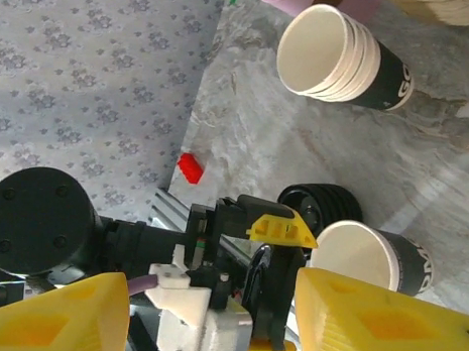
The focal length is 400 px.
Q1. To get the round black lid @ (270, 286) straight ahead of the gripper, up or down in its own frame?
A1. down

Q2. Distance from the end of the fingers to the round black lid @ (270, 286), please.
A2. 7.4 in

